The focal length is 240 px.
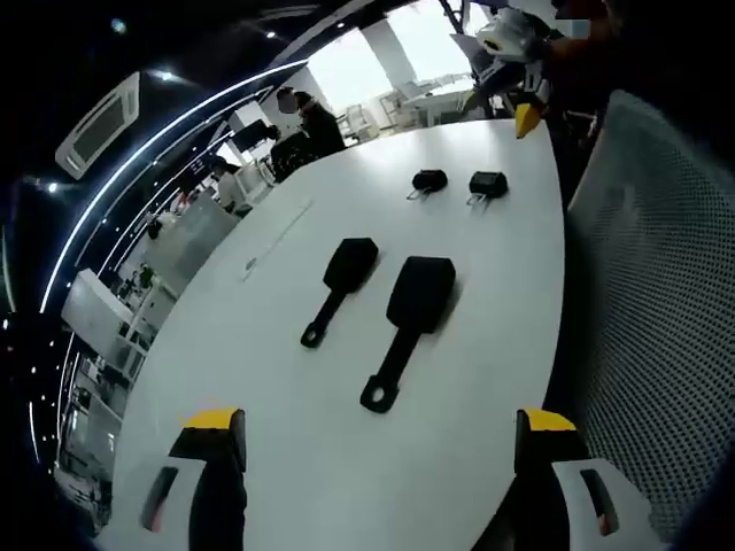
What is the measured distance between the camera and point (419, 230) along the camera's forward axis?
318 mm

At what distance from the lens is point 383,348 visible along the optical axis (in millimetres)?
231

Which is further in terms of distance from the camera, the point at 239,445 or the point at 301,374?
the point at 301,374

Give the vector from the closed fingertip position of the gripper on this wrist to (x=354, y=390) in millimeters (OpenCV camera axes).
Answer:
(-27, 33, 99)

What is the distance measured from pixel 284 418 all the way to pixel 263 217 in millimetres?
728

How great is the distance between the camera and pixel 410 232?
0.323 m

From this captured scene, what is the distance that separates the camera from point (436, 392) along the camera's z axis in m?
0.182

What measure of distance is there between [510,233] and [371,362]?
0.208 m

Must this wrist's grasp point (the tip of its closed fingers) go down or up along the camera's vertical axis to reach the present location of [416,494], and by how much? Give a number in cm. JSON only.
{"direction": "down", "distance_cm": 9.1}

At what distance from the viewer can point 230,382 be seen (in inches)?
11.87

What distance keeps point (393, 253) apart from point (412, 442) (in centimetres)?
22.5

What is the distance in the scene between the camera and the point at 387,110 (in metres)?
3.494

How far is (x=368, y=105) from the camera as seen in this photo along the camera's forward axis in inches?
138.61

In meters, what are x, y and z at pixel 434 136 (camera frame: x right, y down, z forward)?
(0.153, -0.432, 0.559)

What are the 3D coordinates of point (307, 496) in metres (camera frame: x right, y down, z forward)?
(-0.066, 0.188, 0.159)

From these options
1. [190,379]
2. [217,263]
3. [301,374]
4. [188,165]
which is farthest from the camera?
[188,165]

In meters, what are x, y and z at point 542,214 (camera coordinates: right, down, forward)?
(0.200, -0.096, 0.238)

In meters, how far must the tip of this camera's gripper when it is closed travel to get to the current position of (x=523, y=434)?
0.069

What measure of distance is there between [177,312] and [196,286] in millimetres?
133

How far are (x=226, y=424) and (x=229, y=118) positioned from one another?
226.16 inches

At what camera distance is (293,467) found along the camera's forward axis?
18.4 centimetres

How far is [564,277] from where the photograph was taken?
0.183 metres

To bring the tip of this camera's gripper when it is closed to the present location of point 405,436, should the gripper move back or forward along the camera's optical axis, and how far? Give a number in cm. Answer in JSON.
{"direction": "forward", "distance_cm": 5.3}

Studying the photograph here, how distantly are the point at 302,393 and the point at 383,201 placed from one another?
0.335 m

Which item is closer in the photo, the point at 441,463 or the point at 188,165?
the point at 441,463

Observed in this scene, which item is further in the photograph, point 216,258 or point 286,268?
point 216,258

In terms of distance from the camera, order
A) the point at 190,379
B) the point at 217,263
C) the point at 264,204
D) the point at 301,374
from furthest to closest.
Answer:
the point at 264,204 → the point at 217,263 → the point at 190,379 → the point at 301,374
